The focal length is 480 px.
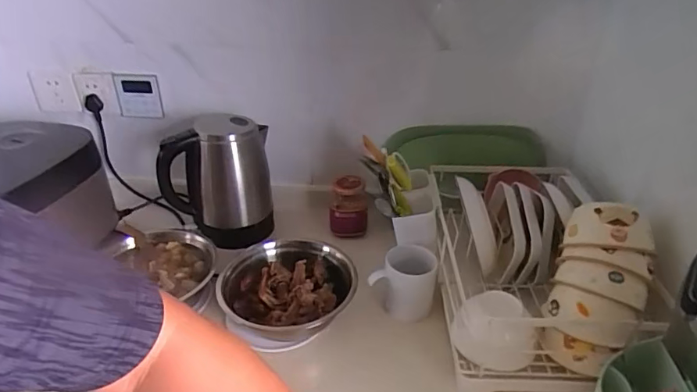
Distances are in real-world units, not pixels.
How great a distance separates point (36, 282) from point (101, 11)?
0.755 metres

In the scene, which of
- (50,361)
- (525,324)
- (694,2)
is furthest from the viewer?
(694,2)

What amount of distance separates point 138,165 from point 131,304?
73.7 centimetres

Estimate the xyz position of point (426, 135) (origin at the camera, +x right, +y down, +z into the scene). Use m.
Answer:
(0.153, -0.119, 0.947)

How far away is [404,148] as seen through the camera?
965 millimetres

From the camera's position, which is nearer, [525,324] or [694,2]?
[525,324]

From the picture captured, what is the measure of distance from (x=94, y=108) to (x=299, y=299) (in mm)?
573

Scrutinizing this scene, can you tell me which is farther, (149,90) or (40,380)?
(149,90)

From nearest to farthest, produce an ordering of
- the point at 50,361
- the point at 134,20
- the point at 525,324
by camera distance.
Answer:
the point at 50,361
the point at 525,324
the point at 134,20

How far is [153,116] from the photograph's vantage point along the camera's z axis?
933 millimetres

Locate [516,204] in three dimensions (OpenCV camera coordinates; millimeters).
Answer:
(270, 14, 775)

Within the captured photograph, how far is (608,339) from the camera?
0.574 metres

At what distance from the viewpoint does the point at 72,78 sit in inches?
35.99

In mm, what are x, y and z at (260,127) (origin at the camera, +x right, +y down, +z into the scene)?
(-162, -126, 887)

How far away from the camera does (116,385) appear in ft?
1.144

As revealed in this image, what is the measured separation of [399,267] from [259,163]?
1.036 feet

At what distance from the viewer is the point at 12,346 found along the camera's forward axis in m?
0.268

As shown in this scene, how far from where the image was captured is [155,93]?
89.9 cm

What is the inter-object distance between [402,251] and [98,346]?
0.518 metres

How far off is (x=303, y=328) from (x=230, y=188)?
12.10 inches

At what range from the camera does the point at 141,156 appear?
0.989 metres

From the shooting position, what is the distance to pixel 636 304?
58.4cm
